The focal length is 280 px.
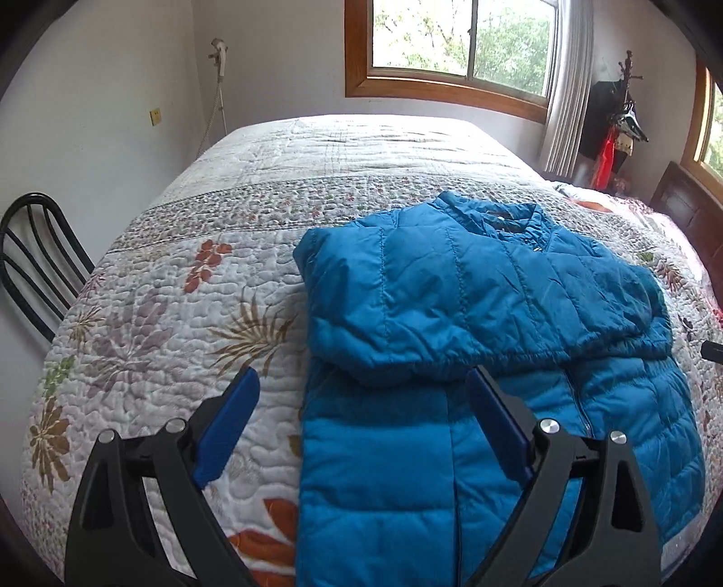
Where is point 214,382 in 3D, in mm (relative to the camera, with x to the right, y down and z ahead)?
(-134, 78, 219)

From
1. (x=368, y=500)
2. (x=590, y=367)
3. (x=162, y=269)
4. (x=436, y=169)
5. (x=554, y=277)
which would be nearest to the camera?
(x=368, y=500)

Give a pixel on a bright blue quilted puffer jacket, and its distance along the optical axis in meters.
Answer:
(452, 289), 0.220 meters

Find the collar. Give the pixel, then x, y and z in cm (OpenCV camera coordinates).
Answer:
(502, 216), at (21.3, -12.2, 37.5)

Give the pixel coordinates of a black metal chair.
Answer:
[35,267]

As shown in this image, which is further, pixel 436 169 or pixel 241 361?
pixel 436 169

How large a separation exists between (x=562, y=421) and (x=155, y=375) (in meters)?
0.374

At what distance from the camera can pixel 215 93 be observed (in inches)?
47.84

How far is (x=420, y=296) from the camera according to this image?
216mm

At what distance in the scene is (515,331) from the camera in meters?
0.197

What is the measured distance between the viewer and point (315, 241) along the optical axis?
253 millimetres

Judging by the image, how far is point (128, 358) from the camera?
22.8cm

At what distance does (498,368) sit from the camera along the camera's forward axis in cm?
18.9

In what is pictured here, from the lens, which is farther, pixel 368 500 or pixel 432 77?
pixel 432 77

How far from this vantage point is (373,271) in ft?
0.754

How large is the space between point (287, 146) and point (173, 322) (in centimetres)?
57.8

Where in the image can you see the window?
[457, 40]

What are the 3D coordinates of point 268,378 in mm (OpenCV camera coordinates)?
(-81, 71, 225)

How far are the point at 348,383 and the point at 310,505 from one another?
0.095 metres

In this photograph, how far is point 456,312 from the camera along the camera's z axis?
0.209 meters

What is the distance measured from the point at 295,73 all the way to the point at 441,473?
188.7 cm

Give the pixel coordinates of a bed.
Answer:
(149, 325)
